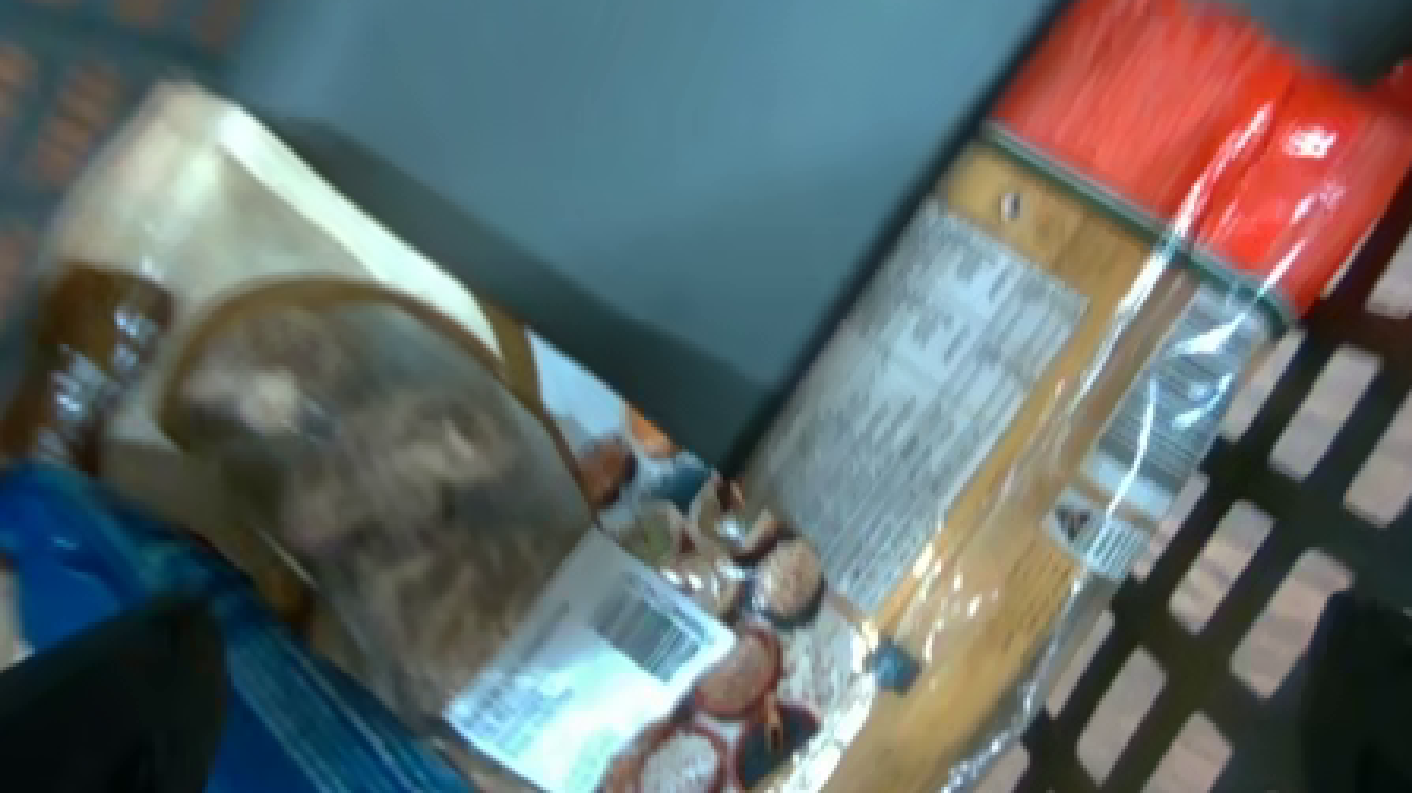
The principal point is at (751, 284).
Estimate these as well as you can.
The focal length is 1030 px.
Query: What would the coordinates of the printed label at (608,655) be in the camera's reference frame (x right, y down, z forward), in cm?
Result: (-3.0, 7.8, 21.4)
